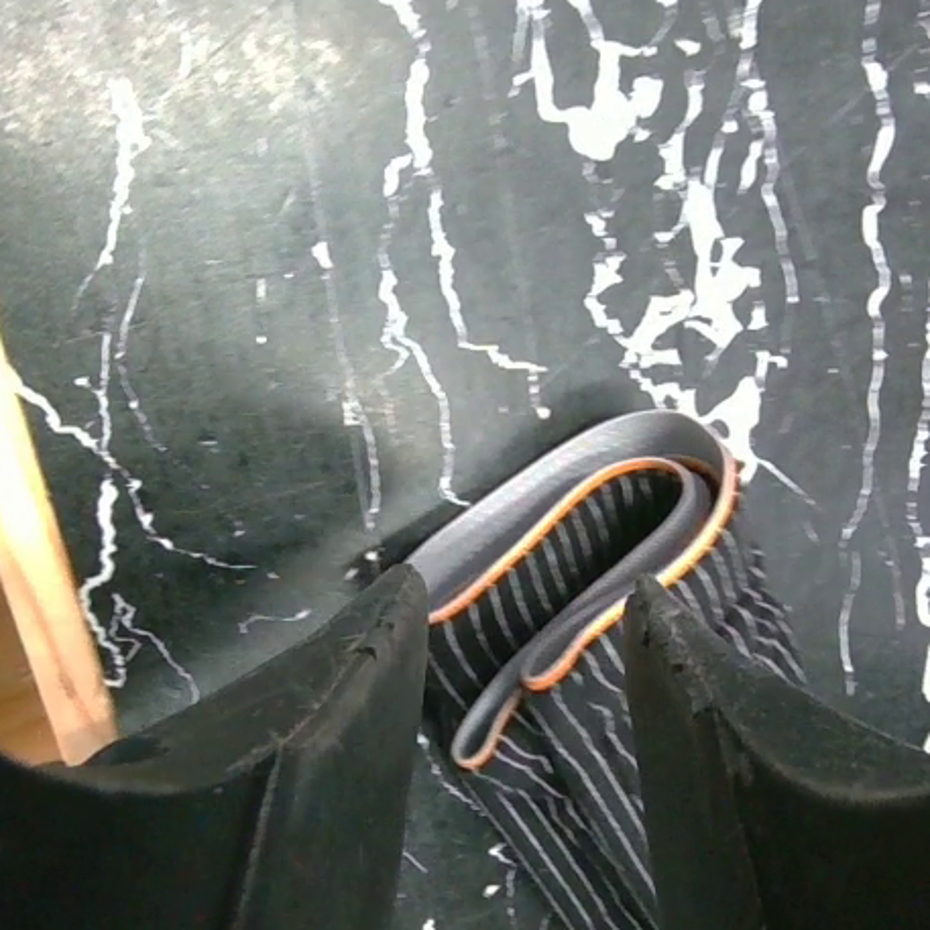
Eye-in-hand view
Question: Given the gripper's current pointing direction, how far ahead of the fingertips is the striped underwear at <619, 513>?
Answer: 35 mm ahead.

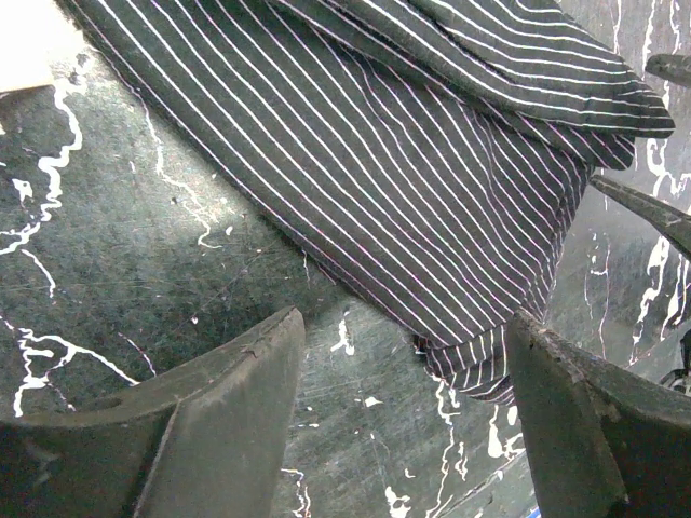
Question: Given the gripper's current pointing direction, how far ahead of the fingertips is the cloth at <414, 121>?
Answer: 53 mm ahead.

